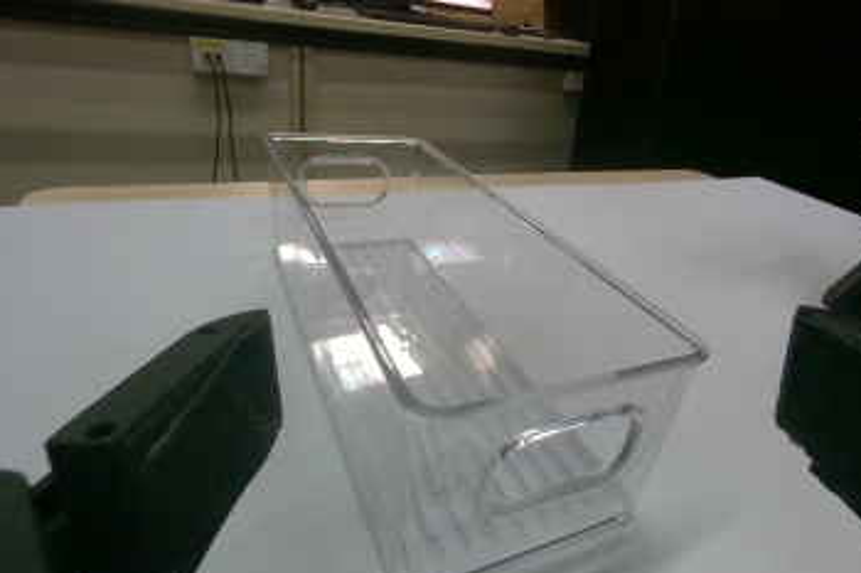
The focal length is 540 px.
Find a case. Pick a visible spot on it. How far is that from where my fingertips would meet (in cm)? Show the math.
Where the fingertips would meet: at (521, 330), depth ≈ 11.4 cm
Case: at (503, 365), depth ≈ 27.0 cm
Forward = object depth - fingertip depth = 27.0 - 11.4 = 15.6 cm
Right of the fingertips ≈ 0.4 cm
Down from the fingertips ≈ 2.8 cm
Distance = √(forward² + right² + down²) = √(15.6² + 0.4² + 2.8²) = 15.9 cm
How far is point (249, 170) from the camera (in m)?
1.466
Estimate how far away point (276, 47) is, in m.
1.350
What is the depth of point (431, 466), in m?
0.136
